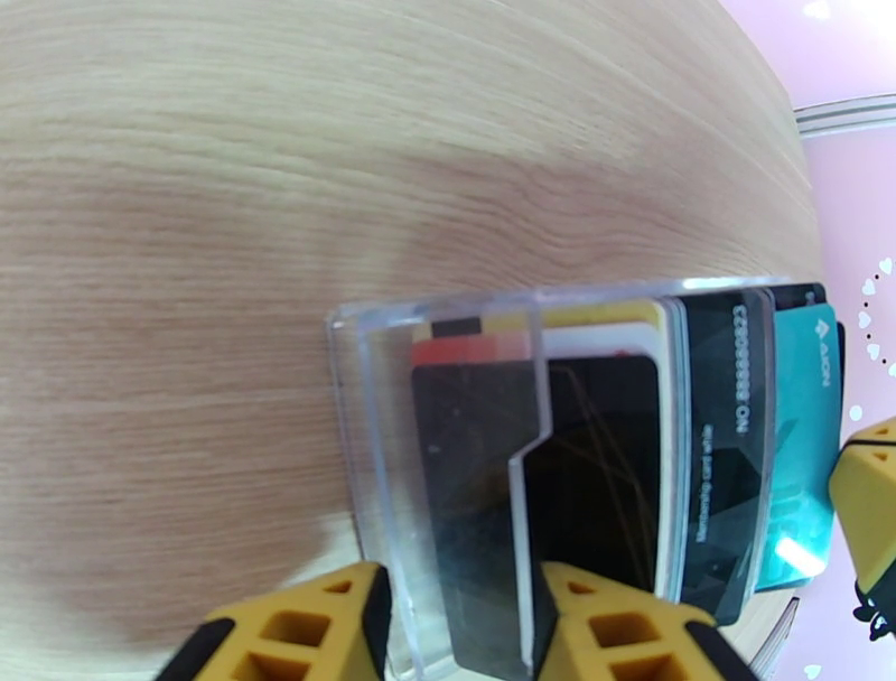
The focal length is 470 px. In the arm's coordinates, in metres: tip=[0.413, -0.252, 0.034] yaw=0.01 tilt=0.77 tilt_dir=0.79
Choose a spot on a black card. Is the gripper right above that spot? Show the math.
Black card: pixel (729, 332)
Going straight down, the gripper lands at: (414, 552)
Gap right in the image: about 0.042 m
Gap up in the image: about 0.053 m
Image right, in the arm's axes = (cos(yaw), sin(yaw)) = (cos(0.01), sin(0.01)) = (1.000, 0.010)
Image up, in the arm's axes = (-sin(yaw), cos(yaw)) = (-0.010, 1.000)
Move = gap right * image right + gap up * image up = 0.042 * (1.000, 0.010) + 0.053 * (-0.010, 1.000) = (0.041, 0.053) m
Goal = tip + move = (0.413, -0.252) + (0.041, 0.053) = (0.454, -0.199) m
Distance to move = sqrt(0.041^2 + 0.053^2) = 0.067 m
Lined up (within 0.02 m)? 0.067 >= 0.02, so no
